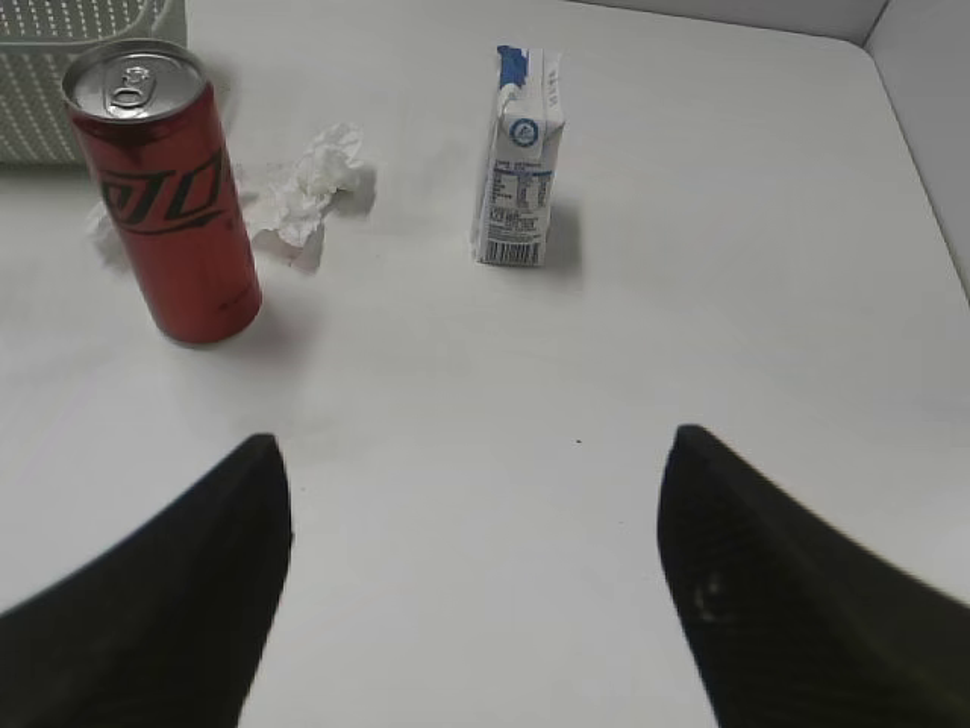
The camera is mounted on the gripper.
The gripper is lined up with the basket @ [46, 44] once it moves 212 mm to the left and 51 mm up.
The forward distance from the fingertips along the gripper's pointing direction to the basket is 308 mm.
